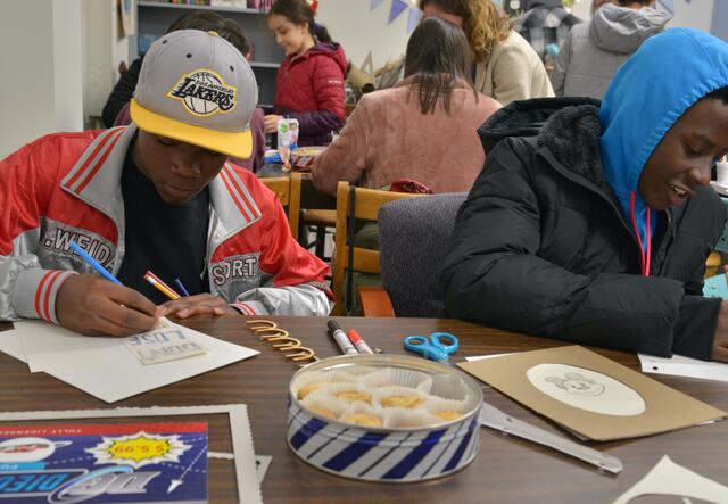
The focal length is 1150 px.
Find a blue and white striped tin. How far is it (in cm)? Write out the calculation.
Position in the image: (382, 441)
Edges: (289, 430), (478, 439)
Size in the image = sqrt((478 - 289)^2 + (439 - 430)^2) = 189 px
Physical size: about 18.7 cm
Depth = focal length * physical size / size in the image = 1150 * 18.7 / 189 = 113.8 cm
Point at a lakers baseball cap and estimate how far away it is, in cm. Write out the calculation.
Position in the image: (197, 92)
Edges: (147, 51), (251, 138)
Size in the image = sqrt((251 - 147)^2 + (138 - 51)^2) = 136 px
Physical size: about 20.3 cm
Depth = focal length * physical size / size in the image = 1150 * 20.3 / 136 = 171.7 cm
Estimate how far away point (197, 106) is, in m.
1.71
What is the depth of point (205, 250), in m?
1.91
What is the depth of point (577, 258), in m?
1.84
